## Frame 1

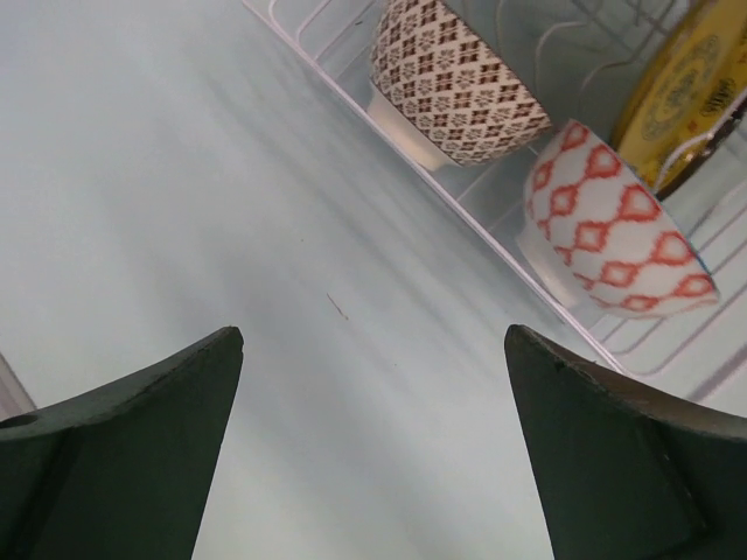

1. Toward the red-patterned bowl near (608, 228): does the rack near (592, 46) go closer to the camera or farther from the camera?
closer
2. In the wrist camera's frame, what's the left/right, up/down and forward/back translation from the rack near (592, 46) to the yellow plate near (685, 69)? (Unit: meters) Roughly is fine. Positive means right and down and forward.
[0.01, 0.06, -0.09]
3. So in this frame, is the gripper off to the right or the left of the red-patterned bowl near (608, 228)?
left
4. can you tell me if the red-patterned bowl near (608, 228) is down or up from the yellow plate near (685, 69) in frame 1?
down
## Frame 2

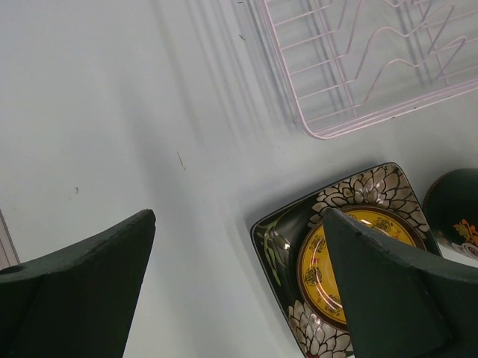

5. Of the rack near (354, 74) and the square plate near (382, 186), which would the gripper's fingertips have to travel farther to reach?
rack
